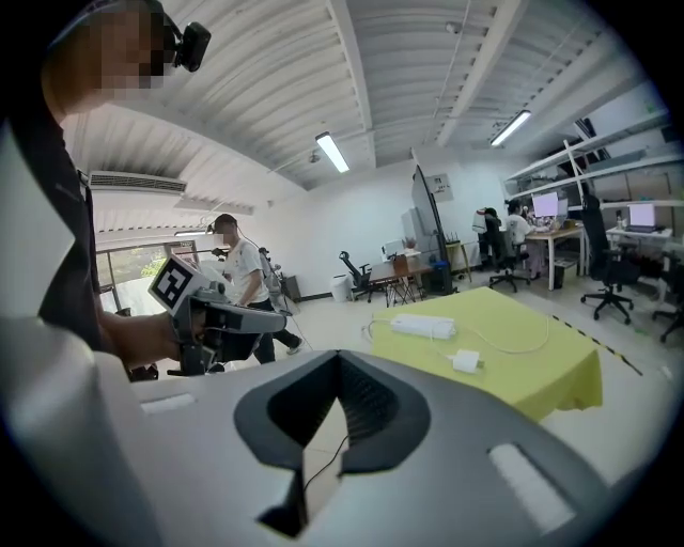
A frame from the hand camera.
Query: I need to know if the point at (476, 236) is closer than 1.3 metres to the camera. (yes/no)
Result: No.
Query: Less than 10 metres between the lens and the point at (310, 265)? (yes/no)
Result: Yes.
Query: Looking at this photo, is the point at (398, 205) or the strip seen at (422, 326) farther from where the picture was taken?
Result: point at (398, 205)
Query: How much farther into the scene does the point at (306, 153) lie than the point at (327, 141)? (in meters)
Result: 0.53
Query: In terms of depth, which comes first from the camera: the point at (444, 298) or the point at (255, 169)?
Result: point at (444, 298)
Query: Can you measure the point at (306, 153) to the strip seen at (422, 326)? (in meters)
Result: 2.88
